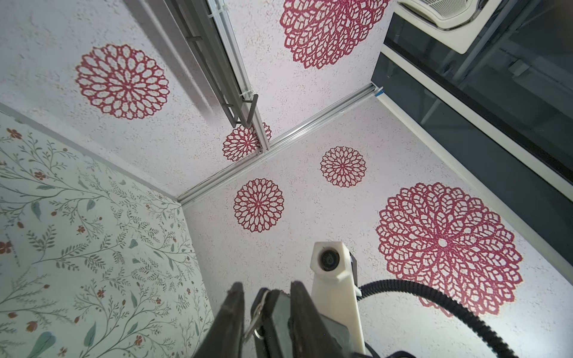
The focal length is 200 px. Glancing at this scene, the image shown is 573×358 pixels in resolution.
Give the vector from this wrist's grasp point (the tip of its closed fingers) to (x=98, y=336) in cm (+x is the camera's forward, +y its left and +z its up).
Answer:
(21.5, 26.3, -18.1)

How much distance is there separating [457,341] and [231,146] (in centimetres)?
86.4

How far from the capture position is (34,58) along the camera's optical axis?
0.351 meters

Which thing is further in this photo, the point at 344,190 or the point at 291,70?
the point at 344,190

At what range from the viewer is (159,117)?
0.547 m

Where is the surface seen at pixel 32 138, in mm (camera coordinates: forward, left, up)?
(365, 433, 66)

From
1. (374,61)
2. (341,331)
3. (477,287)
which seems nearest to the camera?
(341,331)

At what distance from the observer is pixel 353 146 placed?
797 millimetres

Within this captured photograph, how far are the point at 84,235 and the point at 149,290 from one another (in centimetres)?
17.2

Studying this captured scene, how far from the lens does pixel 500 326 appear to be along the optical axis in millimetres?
529

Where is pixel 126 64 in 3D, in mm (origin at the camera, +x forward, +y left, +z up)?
(424, 301, 223)

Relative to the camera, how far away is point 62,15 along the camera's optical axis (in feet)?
1.083

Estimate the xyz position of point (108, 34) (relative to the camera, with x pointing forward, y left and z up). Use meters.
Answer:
(0.375, 0.300, 0.251)

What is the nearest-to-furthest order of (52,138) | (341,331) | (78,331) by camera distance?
1. (341,331)
2. (78,331)
3. (52,138)

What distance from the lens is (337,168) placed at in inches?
30.64

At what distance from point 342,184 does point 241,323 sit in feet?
2.397

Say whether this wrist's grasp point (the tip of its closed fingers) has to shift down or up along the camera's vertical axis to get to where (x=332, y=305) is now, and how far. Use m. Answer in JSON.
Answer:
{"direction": "down", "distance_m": 0.057}

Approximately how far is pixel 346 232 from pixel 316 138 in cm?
37.3

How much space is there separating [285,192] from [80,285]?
23.73 inches

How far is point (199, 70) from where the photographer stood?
502mm

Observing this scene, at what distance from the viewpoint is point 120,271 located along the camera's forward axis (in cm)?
40.2

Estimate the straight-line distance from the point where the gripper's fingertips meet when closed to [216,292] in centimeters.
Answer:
71.0

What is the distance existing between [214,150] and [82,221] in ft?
1.404

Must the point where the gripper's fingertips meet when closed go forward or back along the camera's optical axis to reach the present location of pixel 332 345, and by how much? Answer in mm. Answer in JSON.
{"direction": "back", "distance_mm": 36}

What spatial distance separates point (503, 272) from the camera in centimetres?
56.6

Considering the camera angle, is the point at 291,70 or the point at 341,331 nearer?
the point at 341,331

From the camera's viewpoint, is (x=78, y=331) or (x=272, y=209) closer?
(x=78, y=331)
